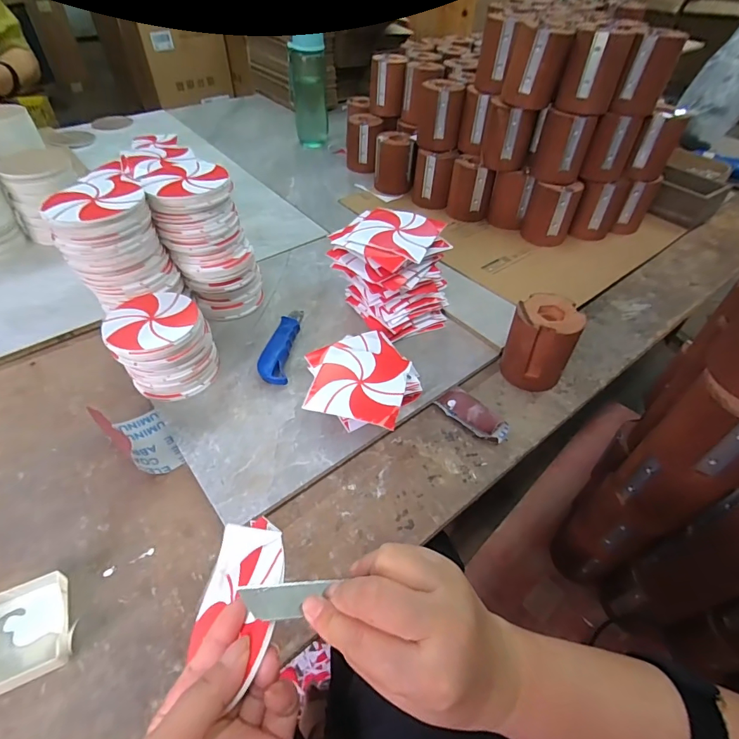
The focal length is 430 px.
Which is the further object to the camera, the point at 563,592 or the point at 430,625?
the point at 563,592

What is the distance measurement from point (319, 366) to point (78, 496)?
28.7cm

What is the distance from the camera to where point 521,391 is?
550mm

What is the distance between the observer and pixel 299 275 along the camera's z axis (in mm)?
701

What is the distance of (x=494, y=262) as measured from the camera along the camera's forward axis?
2.386 ft

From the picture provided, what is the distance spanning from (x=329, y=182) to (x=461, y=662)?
3.006 feet

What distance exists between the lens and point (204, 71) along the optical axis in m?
2.349

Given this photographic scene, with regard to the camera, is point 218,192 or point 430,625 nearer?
point 430,625

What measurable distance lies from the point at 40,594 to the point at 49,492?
0.347 ft

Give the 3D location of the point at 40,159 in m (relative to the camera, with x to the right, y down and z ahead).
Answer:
(-0.527, -0.337, 0.688)

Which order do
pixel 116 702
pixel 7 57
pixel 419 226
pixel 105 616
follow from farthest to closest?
1. pixel 7 57
2. pixel 419 226
3. pixel 105 616
4. pixel 116 702

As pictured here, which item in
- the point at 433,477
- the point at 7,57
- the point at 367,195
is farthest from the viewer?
the point at 7,57

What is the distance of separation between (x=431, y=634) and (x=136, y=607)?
313 mm

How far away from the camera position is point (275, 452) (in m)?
0.466

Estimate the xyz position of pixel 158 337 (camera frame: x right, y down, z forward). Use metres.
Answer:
(-0.227, -0.034, 0.462)

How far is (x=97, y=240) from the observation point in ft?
1.502

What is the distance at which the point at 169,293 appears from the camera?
1.692 ft

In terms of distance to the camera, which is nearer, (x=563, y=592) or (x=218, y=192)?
(x=218, y=192)

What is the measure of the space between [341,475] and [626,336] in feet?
1.522

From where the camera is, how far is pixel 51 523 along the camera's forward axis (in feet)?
1.398

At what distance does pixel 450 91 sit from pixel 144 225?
1.870 feet

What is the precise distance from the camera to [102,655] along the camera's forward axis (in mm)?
353

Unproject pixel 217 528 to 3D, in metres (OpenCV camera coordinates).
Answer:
(-0.152, 0.159, 0.429)
